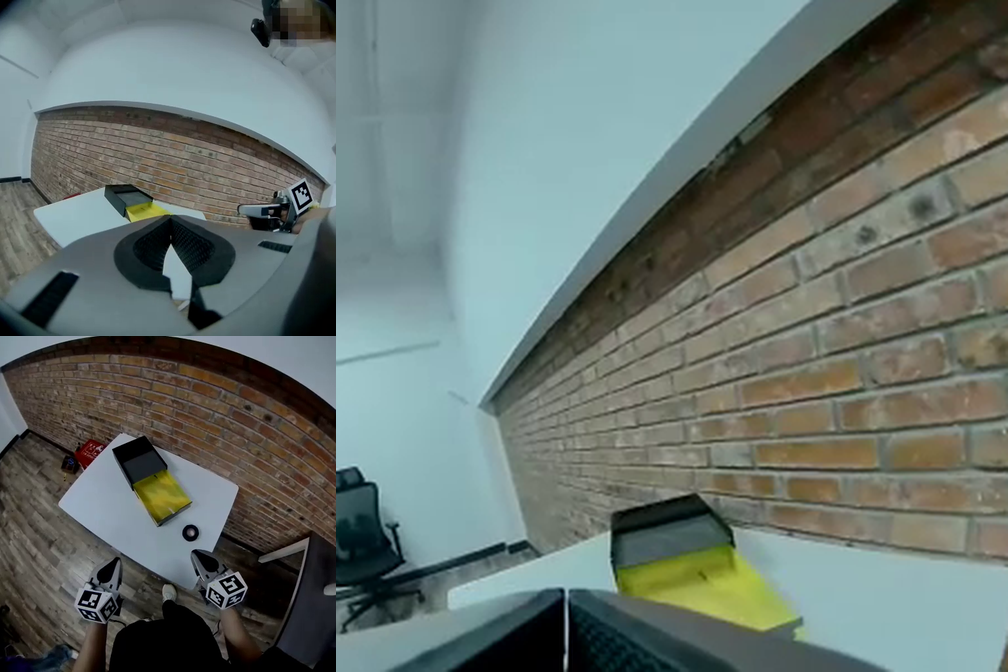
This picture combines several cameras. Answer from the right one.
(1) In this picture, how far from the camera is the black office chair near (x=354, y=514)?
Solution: 143.4 centimeters.
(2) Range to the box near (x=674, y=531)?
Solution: 55.0 centimeters.
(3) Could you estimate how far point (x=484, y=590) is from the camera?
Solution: 48.0 centimeters.
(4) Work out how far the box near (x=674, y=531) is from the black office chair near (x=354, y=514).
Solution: 247.8 centimeters.
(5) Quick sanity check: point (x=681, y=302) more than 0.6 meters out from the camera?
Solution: Yes.
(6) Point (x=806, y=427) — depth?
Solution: 55.6 centimeters.
